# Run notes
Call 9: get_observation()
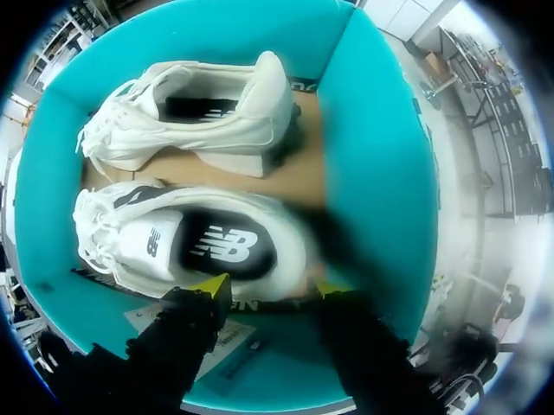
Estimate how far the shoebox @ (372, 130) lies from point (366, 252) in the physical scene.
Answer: 3.5 inches
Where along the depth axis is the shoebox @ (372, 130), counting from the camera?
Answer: 4.1 inches
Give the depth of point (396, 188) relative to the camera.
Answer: 3.4 inches
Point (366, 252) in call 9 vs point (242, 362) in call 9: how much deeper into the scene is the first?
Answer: 1.2 inches
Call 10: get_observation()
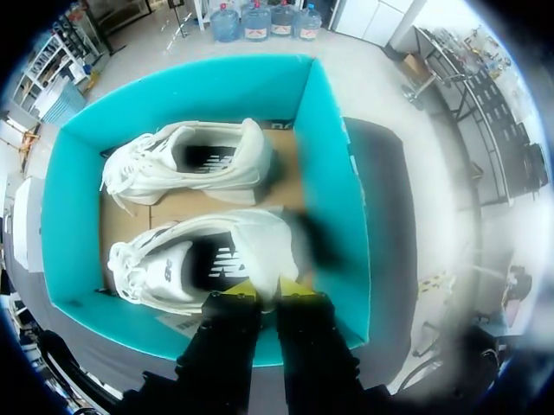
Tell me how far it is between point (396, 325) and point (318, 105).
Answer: 16.5 inches
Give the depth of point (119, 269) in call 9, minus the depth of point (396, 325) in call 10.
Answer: -6.0 inches
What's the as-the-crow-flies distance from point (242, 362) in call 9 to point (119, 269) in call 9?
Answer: 4.7 inches
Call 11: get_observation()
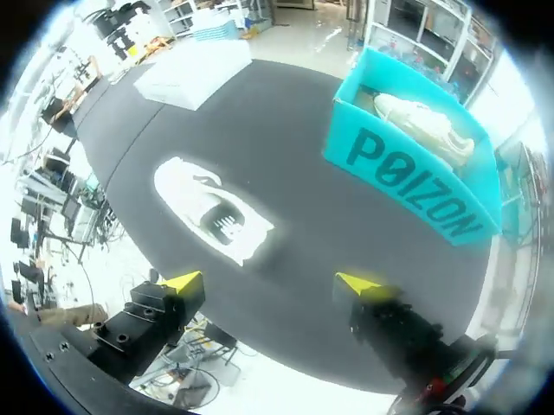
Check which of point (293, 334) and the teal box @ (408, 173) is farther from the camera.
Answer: Point (293, 334)
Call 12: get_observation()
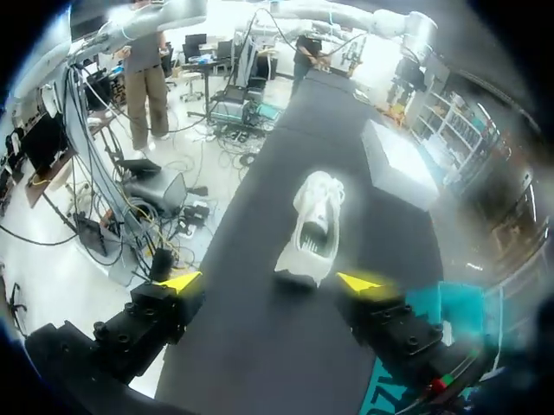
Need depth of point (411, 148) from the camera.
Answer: 24.5 inches
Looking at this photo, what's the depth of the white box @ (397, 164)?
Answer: 18.9 inches
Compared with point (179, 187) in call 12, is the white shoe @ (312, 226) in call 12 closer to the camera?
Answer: Yes
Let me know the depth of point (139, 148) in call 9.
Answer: 5.3 inches
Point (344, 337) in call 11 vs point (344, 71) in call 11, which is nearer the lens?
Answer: Point (344, 337) in call 11
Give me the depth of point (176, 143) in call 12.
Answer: 66.7 inches
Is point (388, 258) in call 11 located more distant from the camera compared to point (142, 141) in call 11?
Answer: No
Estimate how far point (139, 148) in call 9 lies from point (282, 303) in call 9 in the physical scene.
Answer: 8.7 inches
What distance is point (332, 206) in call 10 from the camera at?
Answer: 6.7 inches
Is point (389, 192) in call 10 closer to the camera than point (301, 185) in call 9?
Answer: No
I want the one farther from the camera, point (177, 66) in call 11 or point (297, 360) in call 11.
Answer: Point (177, 66) in call 11
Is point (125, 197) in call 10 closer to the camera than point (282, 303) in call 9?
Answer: No
